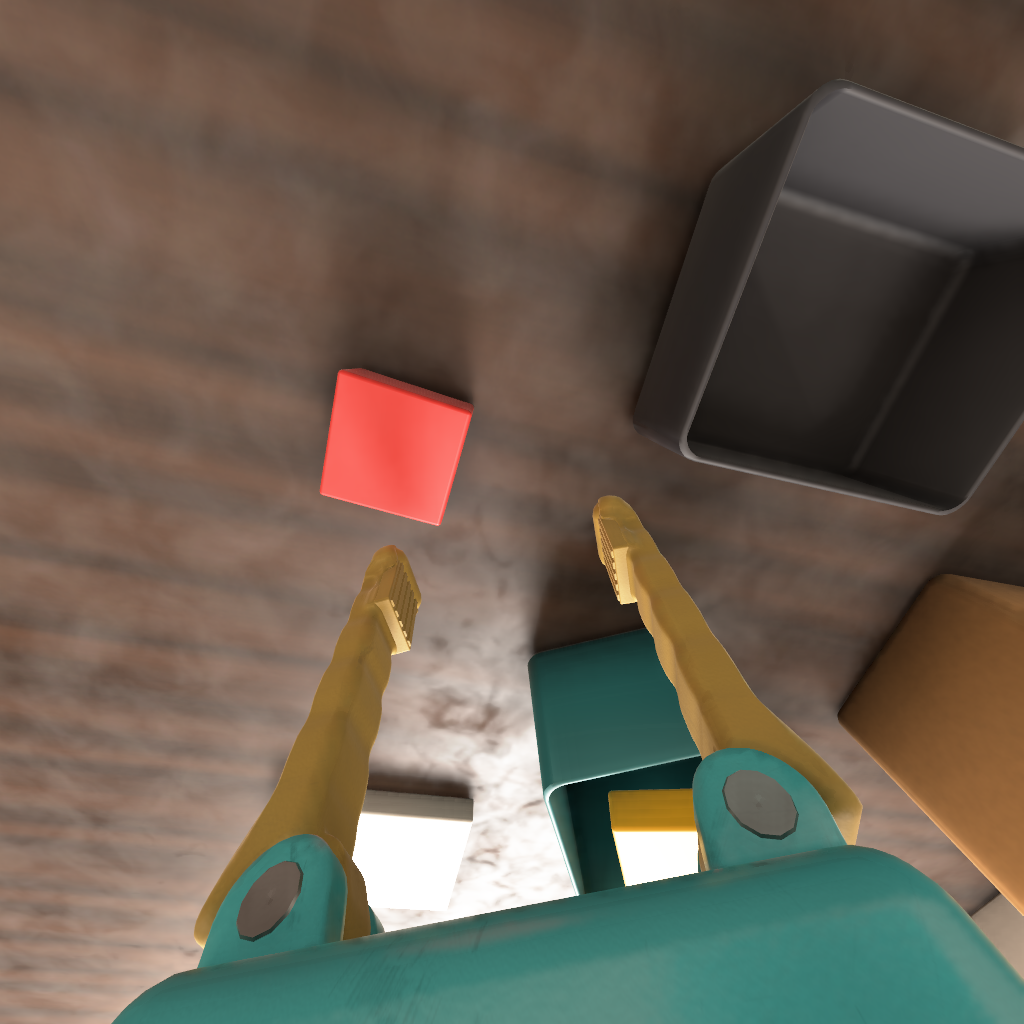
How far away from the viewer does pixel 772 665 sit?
0.281 m

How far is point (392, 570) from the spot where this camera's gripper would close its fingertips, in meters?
0.049

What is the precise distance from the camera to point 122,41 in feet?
0.478

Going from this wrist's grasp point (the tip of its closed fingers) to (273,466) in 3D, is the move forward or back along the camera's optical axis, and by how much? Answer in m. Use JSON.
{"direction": "forward", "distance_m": 0.033}

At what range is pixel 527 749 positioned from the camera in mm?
301

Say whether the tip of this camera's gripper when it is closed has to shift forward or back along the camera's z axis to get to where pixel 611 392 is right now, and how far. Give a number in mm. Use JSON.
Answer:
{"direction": "forward", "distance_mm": 27}

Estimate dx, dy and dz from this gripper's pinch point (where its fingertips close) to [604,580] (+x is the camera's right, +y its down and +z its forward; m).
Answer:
(0.063, 0.025, 0.071)

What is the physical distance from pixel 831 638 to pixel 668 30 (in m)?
0.350

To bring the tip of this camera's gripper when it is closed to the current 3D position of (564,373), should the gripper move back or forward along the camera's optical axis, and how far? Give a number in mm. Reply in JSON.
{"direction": "forward", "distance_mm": 23}

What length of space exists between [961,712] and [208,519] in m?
0.457

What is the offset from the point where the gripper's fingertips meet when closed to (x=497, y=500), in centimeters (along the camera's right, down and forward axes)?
(-0.5, -2.6, 4.7)

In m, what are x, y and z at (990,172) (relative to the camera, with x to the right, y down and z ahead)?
(0.166, -0.118, 0.133)

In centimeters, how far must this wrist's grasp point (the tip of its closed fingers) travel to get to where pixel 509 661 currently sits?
12.4

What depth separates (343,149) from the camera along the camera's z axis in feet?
0.527

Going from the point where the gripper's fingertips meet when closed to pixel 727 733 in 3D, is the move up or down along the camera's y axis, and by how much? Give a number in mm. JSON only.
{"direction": "down", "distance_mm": 21}

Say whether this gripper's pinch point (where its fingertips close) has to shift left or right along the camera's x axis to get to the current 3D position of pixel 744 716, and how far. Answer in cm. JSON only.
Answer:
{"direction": "right", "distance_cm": 4.7}

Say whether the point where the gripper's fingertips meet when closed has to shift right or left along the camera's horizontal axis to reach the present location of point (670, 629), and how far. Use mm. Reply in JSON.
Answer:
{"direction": "right", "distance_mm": 44}

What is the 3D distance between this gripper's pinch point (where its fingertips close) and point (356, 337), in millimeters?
128

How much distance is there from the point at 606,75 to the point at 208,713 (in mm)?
423

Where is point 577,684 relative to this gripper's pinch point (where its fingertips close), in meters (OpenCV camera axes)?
(0.043, 0.084, 0.054)
